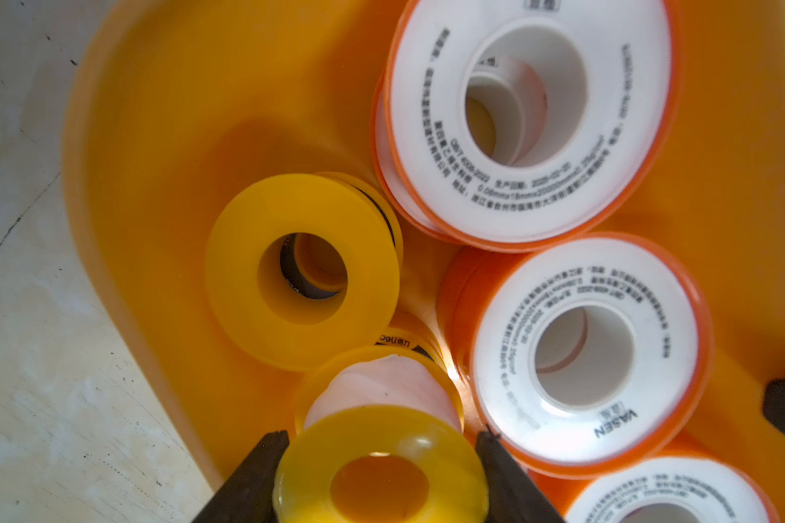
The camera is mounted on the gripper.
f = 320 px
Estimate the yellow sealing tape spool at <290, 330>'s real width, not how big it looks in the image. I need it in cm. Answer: 5.6
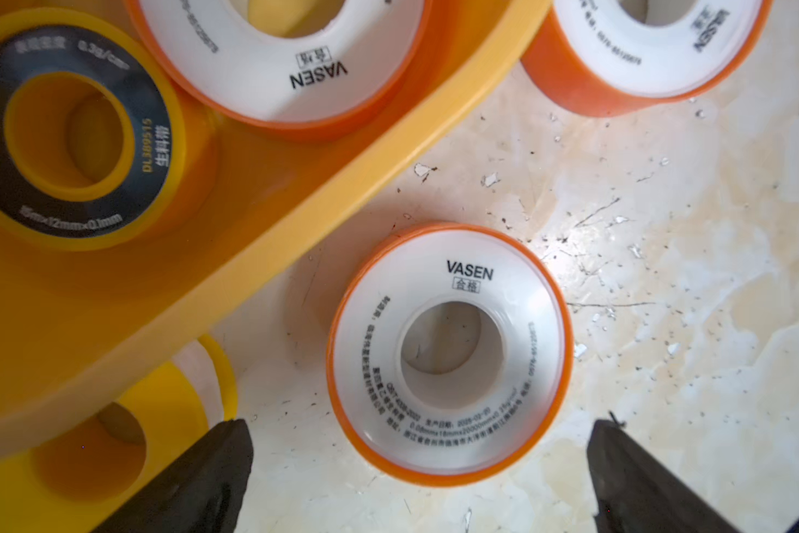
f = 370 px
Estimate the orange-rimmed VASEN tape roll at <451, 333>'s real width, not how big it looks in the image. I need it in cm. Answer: 7.0
